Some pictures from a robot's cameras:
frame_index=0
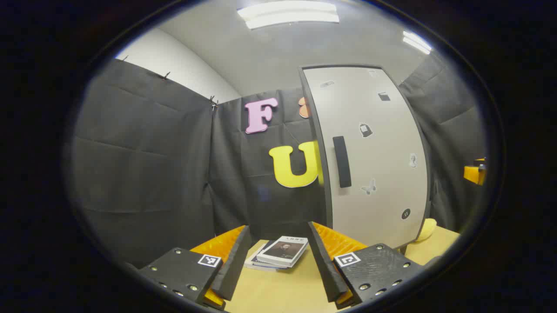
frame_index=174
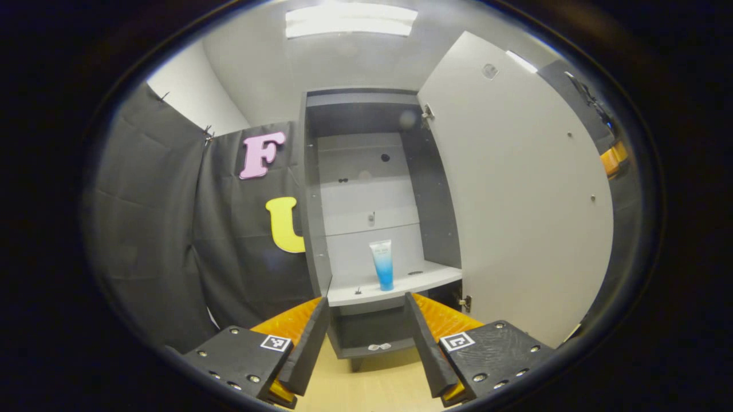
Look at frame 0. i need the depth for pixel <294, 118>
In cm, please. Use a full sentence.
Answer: As far as I can tell, pixel <294, 118> is 106.6 cm from the camera.
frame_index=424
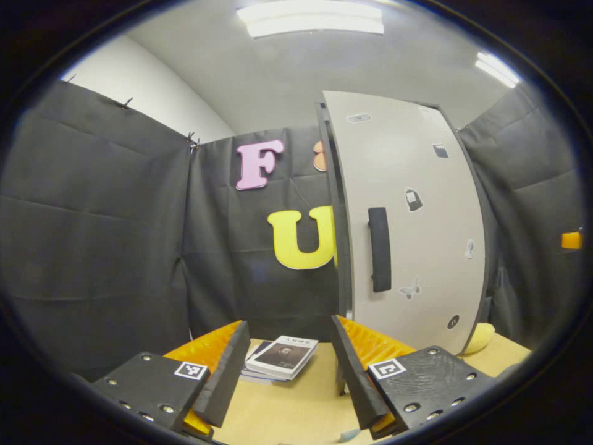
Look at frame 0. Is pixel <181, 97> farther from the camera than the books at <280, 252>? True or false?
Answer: True.
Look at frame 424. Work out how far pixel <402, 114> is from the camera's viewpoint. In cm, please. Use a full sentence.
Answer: Looking through the camera, pixel <402, 114> is about 19.9 cm away.
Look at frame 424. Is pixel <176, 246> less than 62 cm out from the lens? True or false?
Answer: True.
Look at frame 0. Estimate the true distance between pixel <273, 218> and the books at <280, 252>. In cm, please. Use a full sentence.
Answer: The direct distance between pixel <273, 218> and the books at <280, 252> works out to 40.8 cm.
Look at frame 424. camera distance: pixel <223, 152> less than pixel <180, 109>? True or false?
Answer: True.
